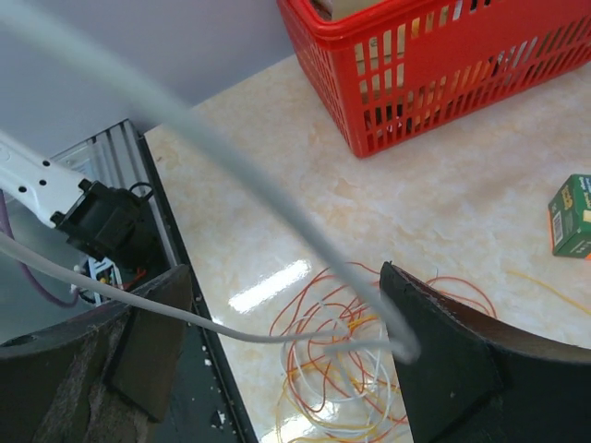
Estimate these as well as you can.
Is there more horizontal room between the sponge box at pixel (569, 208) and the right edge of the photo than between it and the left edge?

no

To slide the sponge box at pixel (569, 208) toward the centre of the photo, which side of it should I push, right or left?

right

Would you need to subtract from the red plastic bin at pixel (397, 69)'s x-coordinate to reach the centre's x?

yes

